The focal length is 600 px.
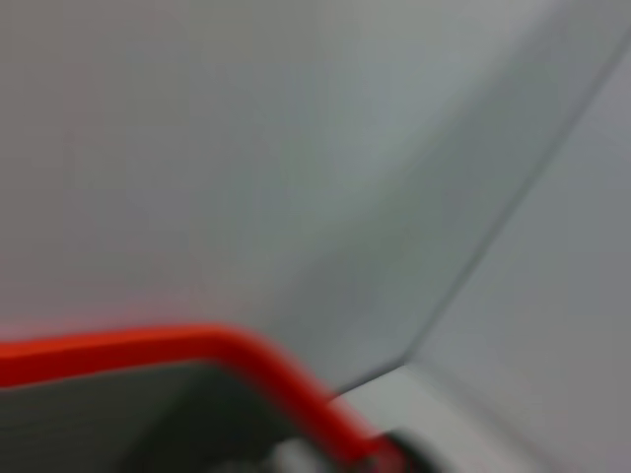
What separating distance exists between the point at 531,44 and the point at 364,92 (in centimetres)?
22.1

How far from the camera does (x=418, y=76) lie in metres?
0.417

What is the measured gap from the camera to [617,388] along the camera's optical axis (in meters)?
0.748

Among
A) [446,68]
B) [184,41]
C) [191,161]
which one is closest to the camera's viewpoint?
[184,41]

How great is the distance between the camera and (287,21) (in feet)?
0.991

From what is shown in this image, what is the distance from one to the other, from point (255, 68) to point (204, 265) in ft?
0.408

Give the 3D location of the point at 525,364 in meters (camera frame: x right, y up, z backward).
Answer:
(0.285, -0.164, -0.801)

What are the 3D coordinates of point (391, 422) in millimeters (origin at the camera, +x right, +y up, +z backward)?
(101, -224, -740)

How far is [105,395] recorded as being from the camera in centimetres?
34.0

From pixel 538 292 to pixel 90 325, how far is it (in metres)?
0.615

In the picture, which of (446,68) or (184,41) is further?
(446,68)

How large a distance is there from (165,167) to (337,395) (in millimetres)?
476

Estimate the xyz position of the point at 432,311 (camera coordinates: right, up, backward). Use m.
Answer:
(0.167, -0.098, -0.816)

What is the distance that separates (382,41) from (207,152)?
13.2cm

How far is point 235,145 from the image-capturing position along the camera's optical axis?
1.063ft

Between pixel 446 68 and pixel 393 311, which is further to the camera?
pixel 393 311

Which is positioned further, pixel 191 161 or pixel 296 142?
pixel 296 142

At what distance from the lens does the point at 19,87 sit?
0.737 feet

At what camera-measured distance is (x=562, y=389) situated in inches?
30.75

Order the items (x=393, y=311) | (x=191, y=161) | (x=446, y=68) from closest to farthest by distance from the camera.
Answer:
(x=191, y=161) < (x=446, y=68) < (x=393, y=311)

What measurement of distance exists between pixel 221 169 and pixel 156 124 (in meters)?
0.056

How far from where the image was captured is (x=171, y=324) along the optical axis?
0.369m

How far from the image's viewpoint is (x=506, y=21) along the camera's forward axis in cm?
46.0
